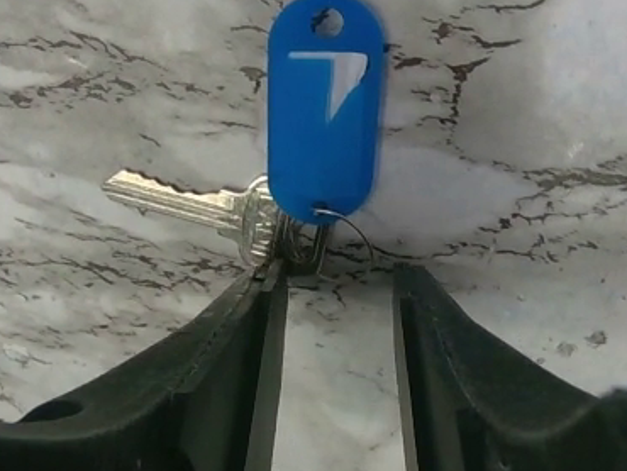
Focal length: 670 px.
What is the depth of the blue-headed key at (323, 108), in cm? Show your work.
Physical span ≈ 2.2 cm
Edges: (268, 108), (380, 108)
Span in the image = 380 - 268 = 112 px
Distance from the camera = focal length * physical span / span in the image = 670 * 2.2 / 112 = 13.2 cm
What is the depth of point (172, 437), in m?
0.07
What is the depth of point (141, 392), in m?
0.08
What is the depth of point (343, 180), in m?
0.14
